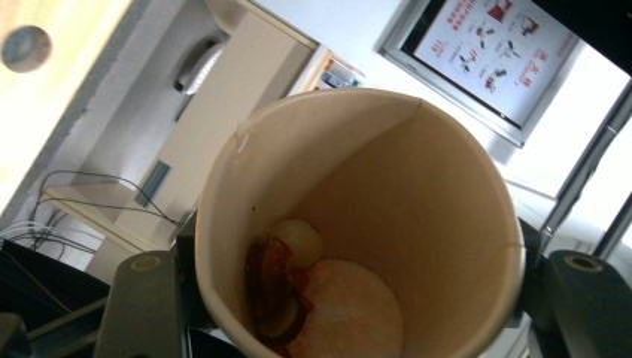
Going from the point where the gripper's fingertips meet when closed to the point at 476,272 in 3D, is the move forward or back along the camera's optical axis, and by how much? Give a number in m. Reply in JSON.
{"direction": "back", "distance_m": 0.030}

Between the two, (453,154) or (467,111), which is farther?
(467,111)

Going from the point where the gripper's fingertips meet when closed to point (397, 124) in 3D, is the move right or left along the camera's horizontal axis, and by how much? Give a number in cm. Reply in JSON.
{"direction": "right", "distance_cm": 1.8}

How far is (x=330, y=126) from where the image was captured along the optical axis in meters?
0.109

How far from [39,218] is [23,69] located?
1.553 m

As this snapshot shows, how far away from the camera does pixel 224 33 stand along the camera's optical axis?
6.566 feet

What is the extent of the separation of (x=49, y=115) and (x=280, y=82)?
3.617ft

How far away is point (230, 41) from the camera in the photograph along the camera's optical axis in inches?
56.16

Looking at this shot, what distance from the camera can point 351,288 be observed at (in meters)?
0.152

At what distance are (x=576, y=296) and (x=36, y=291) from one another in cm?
146.3

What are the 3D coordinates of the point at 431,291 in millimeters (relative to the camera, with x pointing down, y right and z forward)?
(39, 40, 111)

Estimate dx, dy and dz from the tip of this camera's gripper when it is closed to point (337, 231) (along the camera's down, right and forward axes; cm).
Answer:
(1.9, 0.2, 4.5)

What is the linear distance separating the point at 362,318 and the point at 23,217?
1.789 metres

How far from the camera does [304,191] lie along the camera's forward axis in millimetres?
135

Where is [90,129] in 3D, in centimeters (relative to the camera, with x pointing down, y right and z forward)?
(-22.0, -98.8, 141.3)

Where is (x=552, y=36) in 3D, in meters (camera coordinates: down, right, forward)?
(-0.613, 1.021, 1.382)

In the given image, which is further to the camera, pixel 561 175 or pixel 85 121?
pixel 561 175

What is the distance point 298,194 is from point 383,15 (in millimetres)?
1484

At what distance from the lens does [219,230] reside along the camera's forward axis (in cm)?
7.9

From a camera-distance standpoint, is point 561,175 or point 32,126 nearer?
point 32,126

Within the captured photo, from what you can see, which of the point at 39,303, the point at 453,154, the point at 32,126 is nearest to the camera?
the point at 453,154

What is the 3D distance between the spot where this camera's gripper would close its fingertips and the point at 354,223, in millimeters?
43

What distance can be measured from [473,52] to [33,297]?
190.2cm

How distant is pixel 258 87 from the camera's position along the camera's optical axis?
1419 millimetres

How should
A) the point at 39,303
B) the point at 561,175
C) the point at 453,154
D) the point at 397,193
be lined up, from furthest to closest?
the point at 561,175 > the point at 39,303 > the point at 397,193 > the point at 453,154

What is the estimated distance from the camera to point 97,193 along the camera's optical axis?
5.300 ft

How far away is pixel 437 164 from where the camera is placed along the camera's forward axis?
0.320 feet
